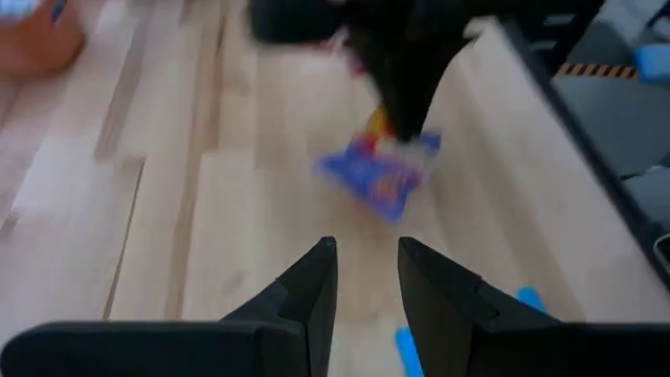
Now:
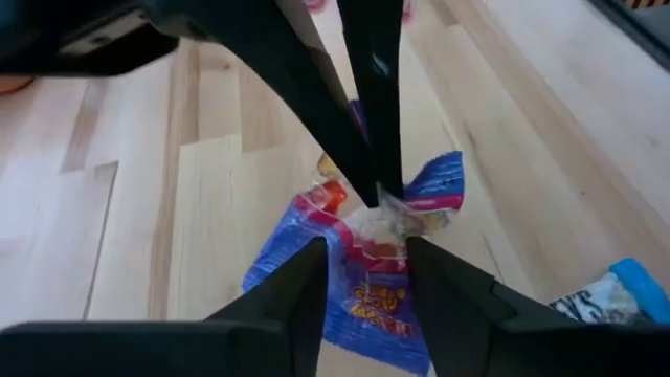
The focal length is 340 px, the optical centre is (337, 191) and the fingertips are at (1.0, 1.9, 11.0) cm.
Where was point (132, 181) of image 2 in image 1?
[158, 177]
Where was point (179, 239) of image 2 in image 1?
[197, 233]
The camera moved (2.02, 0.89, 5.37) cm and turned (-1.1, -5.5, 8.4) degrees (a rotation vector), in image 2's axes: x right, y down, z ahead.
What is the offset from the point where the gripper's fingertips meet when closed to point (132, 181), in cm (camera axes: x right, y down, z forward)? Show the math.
In image 1: (158, 177)
Lens distortion: small
Without the rotation = (158, 177) rotated by (1.1, 5.5, -8.4) degrees = (197, 194)
Disparity in x = 197 - 132 = 65 px
Pixels from centre = 197 - 337 = -140 px
Depth = (focal length * move right - pixels from centre * move ahead) / disparity = (340 * 2.02 - (-140) * 5.37) / 65 = (686.8 - (-751.8)) / 65 = 1438.6 / 65 = 22.1 cm
Right of the camera: about -13.5 cm
Down from the camera: about -0.7 cm
From the fingertips = (right, down, depth) - fingertips = (-13.5, -0.7, 22.1) - (1.0, 1.9, 11.0) = (-14.5, -2.6, 11.1) cm
Would the fingertips close on that exact spot? no
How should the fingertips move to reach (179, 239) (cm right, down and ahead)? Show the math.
In image 1: (197, 233)
Lens distortion: small
Without the rotation = (197, 233) rotated by (1.1, 5.5, -8.4) degrees = (241, 242)
Disparity in x = 241 - 179 = 62 px
Pixels from centre = 241 - 337 = -96 px
Depth = (focal length * move right - pixels from centre * move ahead) / disparity = (340 * 2.02 - (-96) * 5.37) / 62 = (686.8 - (-515.52)) / 62 = 1202.32 / 62 = 19.4 cm
Right of the camera = (x - centre x) * depth / focal length = (179 - 337) * 19.4 / 340 = -9.0 cm
Down from the camera = (y - centre y) * depth / focal length = (239 - 191) * 19.4 / 340 = 2.7 cm
From the fingertips = (right, down, depth) - fingertips = (-9.0, 2.7, 19.4) - (1.0, 1.9, 11.0) = (-10.0, 0.8, 8.4) cm
Would the fingertips close on that exact spot? no
